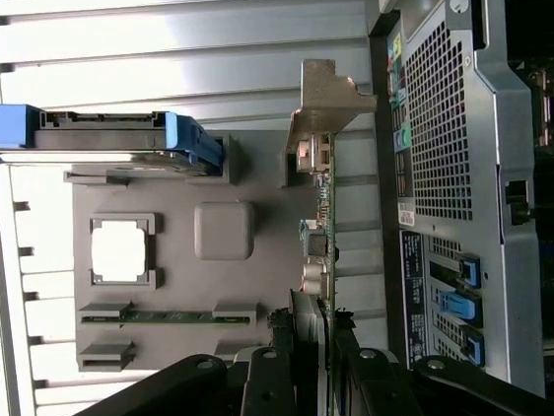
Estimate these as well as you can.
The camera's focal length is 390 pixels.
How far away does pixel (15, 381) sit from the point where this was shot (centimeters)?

35.0 centimeters.

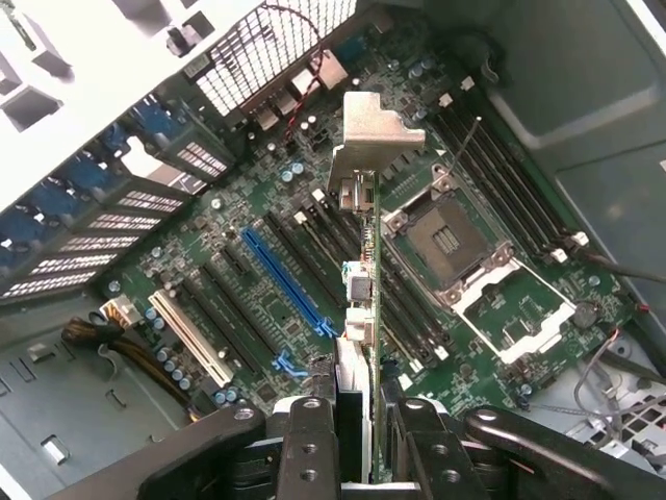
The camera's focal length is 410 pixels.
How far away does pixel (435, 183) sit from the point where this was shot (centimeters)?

31.1 centimeters.

